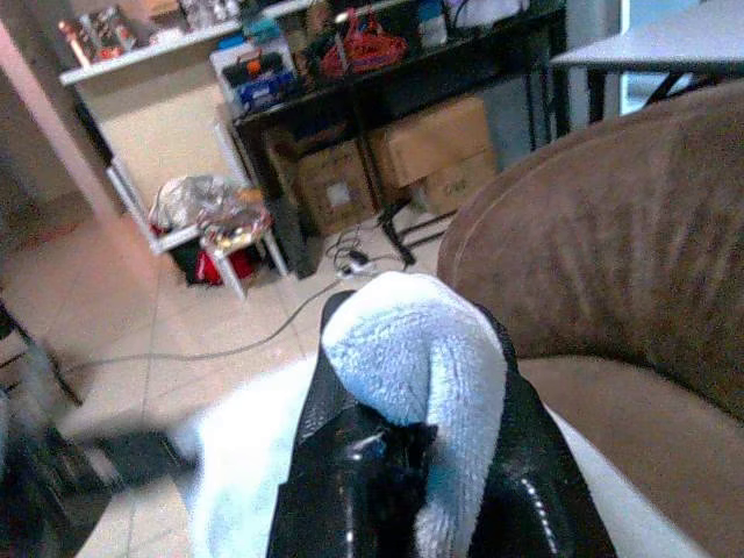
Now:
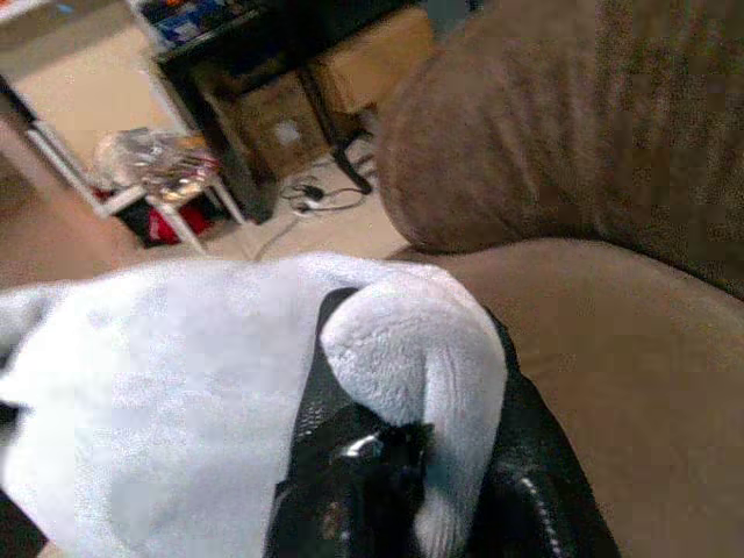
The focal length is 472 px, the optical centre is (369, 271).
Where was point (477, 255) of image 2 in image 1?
[525, 363]
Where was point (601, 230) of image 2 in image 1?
[651, 361]
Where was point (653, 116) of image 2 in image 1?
[710, 272]
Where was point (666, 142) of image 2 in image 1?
[722, 298]
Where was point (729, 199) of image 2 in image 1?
out of view
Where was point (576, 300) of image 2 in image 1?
[622, 429]
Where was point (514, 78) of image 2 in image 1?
[580, 213]
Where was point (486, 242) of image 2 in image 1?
[536, 352]
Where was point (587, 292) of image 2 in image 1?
[634, 422]
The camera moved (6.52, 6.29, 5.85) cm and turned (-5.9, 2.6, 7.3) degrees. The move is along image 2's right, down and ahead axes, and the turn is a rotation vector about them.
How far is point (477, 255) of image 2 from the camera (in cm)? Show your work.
Match in image 1: (525, 363)
Lens distortion: small
Without the rotation = (525, 363) rotated by (5.9, -2.6, -7.3) degrees = (507, 294)
Parallax in y = 294 - 255 = 39 px
Pixels from centre = 294 - 271 = 23 px
Depth = (focal length · move down - pixels from centre · move ahead) / parallax = (472 · 6.29 - 23 · 5.85) / 39 = (2968.88 - 134.55) / 39 = 2834.33 / 39 = 72.7 cm
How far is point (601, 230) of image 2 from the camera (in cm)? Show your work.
Match in image 1: (651, 361)
Lens distortion: small
Without the rotation = (651, 361) rotated by (5.9, -2.6, -7.3) degrees = (626, 276)
Parallax in y = 276 - 230 = 46 px
Pixels from centre = 276 - 271 = 5 px
Depth = (focal length · move down - pixels from centre · move ahead) / parallax = (472 · 6.29 - 5 · 5.85) / 46 = (2968.88 - 29.25) / 46 = 2939.63 / 46 = 63.9 cm
